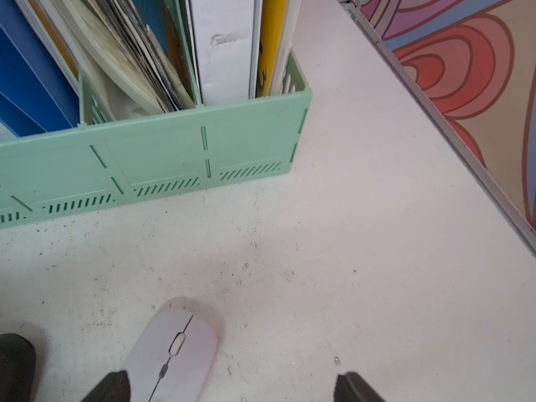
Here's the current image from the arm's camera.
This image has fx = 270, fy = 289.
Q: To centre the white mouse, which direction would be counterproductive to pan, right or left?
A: right
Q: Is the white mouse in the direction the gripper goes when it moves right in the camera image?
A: no
